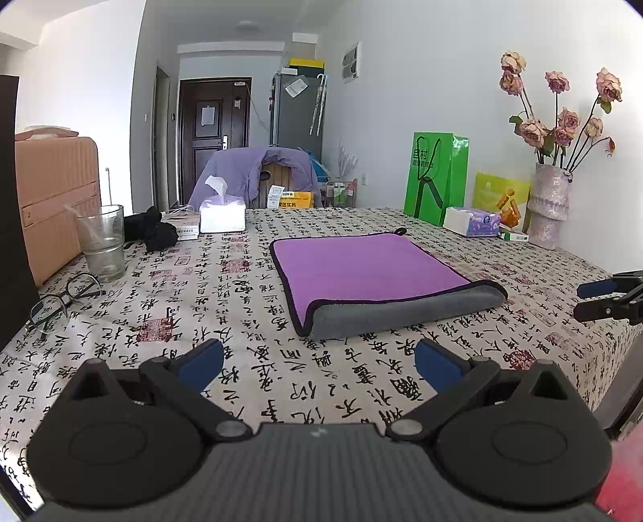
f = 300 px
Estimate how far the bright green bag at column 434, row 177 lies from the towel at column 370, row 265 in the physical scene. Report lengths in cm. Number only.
48.1
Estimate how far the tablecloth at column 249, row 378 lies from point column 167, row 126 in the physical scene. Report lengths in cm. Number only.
453.7
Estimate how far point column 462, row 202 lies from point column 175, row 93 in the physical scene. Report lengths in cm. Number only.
479.2
